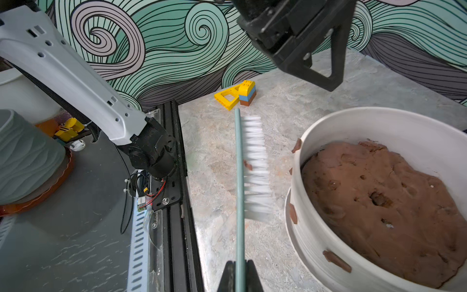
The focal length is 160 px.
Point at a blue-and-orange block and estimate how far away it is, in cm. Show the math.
Position in the image: (247, 90)
Endpoints: (247, 80), (247, 105)
Apparent size = 105 - 80 = 25 px
Actual size ≈ 7.4 cm
Depth = focal length * actual size / apparent size = 160 * 7.4 / 25 = 47.4 cm
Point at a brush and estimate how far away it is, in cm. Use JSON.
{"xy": [247, 208], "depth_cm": 9.2}
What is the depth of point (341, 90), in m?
0.451
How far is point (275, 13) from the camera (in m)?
0.111
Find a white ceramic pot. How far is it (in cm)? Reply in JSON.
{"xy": [424, 137], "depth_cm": 20.6}
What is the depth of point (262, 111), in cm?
46.6
